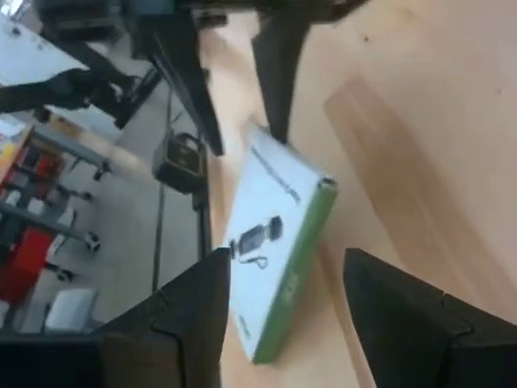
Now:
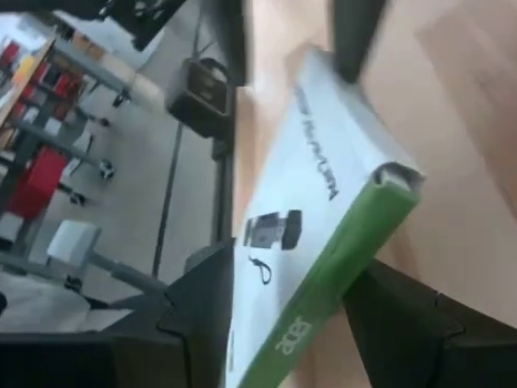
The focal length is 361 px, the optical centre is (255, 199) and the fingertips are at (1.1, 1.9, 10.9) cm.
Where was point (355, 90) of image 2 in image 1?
[288, 146]
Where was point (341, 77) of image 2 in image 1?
[277, 140]
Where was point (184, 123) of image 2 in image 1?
[166, 184]
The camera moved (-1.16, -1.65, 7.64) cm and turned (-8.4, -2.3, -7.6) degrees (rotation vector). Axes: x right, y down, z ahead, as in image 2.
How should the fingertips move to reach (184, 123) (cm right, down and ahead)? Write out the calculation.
Match in image 1: (166, 184)
Lens distortion: small
With the camera's turn undone = (166, 184) rotated by (8.4, 2.3, 7.6) degrees = (186, 120)
Shift in y = 120 - 123 = -3 px, too small to triangulate
Depth by eye: about 28.1 cm
Right of the camera = (x - centre x) * depth / focal length = (184 - 255) * 28.1 / 361 = -5.5 cm
Down from the camera = (y - centre y) * depth / focal length = (123 - 199) * 28.1 / 361 = -5.9 cm
Offset = (right, down, depth) - fingertips = (-5.5, -5.9, 28.1) - (1.1, 1.9, 10.9) = (-6.6, -7.8, 17.2) cm
Would the fingertips close on that exact spot? no
